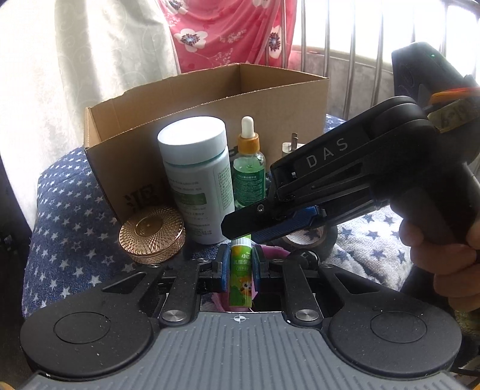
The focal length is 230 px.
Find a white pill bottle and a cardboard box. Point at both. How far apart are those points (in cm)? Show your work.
White pill bottle: pixel (194, 149), depth: about 14.2 cm
Cardboard box: pixel (285, 102), depth: about 23.5 cm
Gap across the image: about 11.2 cm
Depth gap = 23.5 - 14.2 = 9.3 cm
Distance = sqrt(gap across the image^2 + depth gap^2) = sqrt(11.2^2 + 9.3^2) = 14.6 cm
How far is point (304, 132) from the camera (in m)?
0.288
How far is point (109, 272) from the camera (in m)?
0.179
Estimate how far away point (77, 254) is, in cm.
19.3
